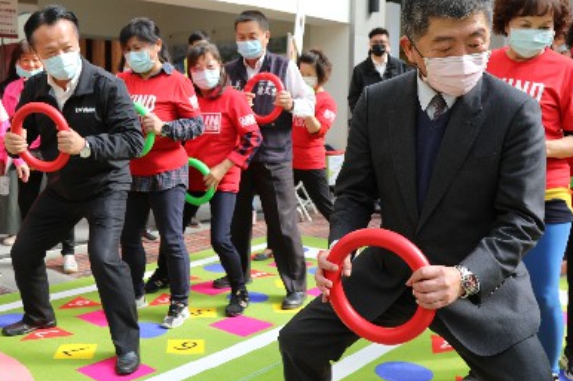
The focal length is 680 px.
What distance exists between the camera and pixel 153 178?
4.33 meters

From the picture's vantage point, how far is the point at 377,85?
7.79 feet

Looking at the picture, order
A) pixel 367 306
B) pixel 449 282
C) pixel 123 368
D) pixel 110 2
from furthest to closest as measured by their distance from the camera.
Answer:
pixel 110 2, pixel 123 368, pixel 367 306, pixel 449 282

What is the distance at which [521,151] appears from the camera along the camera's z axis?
2091 mm

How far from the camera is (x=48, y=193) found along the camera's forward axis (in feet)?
12.6

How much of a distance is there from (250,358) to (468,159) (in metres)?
2.26

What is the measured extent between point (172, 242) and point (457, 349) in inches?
101

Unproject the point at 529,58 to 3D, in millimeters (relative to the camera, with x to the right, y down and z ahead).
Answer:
(1088, -596, 3142)

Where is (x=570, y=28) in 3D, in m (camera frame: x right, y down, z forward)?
(1.47, -0.84, 3.63)

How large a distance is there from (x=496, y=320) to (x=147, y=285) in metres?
3.66

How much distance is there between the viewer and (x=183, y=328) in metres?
4.40

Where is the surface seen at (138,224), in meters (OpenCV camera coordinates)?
(-1.00, 0.23, 4.54)

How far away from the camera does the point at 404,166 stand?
2.19 metres

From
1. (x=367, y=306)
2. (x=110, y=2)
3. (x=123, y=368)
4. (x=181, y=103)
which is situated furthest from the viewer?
(x=110, y=2)

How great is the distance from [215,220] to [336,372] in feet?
4.73

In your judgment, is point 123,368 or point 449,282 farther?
point 123,368

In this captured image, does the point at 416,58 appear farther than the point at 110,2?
No

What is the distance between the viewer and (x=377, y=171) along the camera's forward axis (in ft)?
7.53

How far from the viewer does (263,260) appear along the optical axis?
6.52m

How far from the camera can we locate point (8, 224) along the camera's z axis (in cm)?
707

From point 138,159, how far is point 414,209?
2.54 m

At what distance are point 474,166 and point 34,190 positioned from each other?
438 centimetres

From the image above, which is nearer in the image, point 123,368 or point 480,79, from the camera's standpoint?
point 480,79
